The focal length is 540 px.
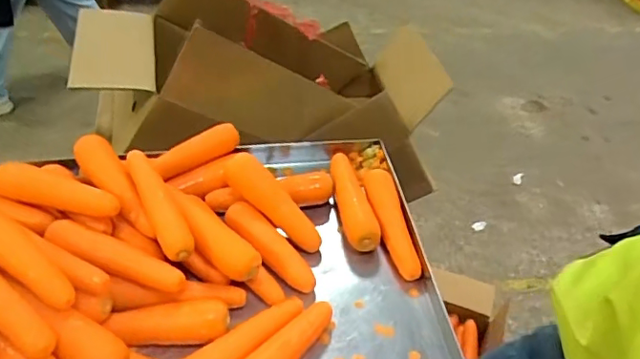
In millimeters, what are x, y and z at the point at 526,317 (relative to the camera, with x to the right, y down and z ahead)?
(707, 472, 1857)

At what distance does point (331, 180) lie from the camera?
0.761m

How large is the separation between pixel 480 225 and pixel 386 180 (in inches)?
54.51

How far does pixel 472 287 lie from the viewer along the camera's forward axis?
1670 millimetres

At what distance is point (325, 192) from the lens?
74.5 cm

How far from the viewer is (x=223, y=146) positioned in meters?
0.762

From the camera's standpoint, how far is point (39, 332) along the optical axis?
0.485m

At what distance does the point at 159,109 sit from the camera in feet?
2.751

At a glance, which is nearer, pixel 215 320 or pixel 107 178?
pixel 215 320

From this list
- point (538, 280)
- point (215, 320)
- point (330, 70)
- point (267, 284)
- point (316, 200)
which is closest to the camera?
point (215, 320)

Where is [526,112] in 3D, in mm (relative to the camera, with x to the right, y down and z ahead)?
(1019, -332, 2678)

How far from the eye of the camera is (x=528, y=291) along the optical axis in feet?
6.191

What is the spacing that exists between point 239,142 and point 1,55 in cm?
186.7

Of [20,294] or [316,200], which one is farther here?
[316,200]

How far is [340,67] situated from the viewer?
3.785ft

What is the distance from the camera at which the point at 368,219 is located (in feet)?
2.283

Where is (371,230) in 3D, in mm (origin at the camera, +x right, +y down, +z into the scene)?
(64, 64, 679)

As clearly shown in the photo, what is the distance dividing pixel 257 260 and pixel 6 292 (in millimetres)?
249

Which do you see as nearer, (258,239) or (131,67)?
(258,239)

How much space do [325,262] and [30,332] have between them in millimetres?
341

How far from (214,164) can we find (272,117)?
312 mm

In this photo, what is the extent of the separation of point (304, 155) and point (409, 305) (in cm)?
28.4

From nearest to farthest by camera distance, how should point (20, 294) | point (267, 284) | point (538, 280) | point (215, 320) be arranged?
point (20, 294) → point (215, 320) → point (267, 284) → point (538, 280)
